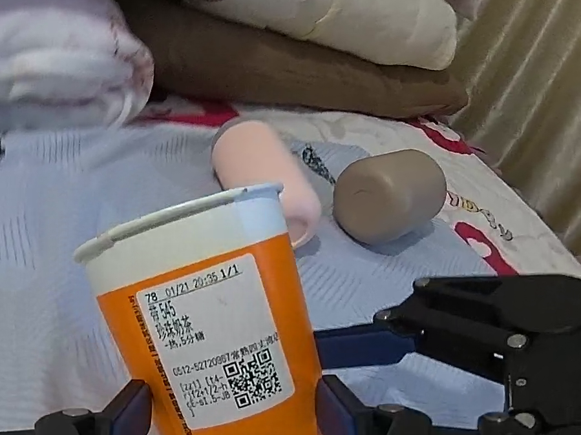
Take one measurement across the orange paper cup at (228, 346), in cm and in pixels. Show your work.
Real size ~ 5.7 cm
Edge pixels: (146, 383), (307, 312)
Size in pixels = sqrt((307 - 146)**2 + (383 - 312)**2) = 176 px
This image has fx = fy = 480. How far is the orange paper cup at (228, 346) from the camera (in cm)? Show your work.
Distance from the camera = focal length * real size / size in pixels = 480 * 5.7 / 176 = 15.5 cm
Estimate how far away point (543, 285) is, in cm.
16.3
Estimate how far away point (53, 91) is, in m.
0.343
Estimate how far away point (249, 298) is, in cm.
14.6
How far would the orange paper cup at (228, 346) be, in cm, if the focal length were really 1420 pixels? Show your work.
Distance from the camera = focal length * real size / size in pixels = 1420 * 5.7 / 176 = 46.0 cm
